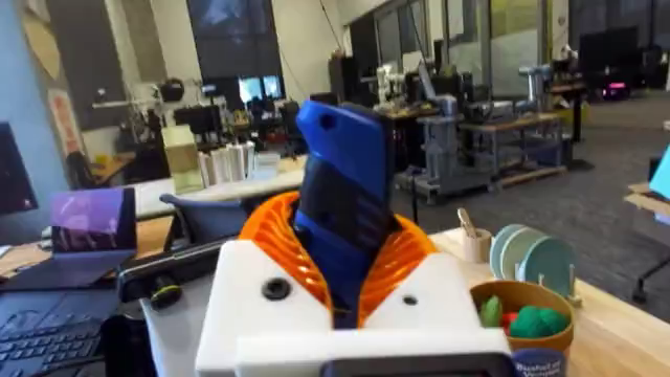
How much farther pixel x=174, y=31 is than pixel x=615, y=229 from the camera: 2.51 meters.
Pixel x=522, y=213 and pixel x=490, y=162 differ in depth, and the closer of them is pixel x=522, y=213.
Comparing pixel x=84, y=202 with pixel x=452, y=197, the object at greater depth is pixel x=452, y=197.
As far as I can tell, pixel x=571, y=186 is 4.07 meters from the camera.
As the crow flies, pixel x=174, y=31 to pixel x=490, y=162 is 4.65 meters.
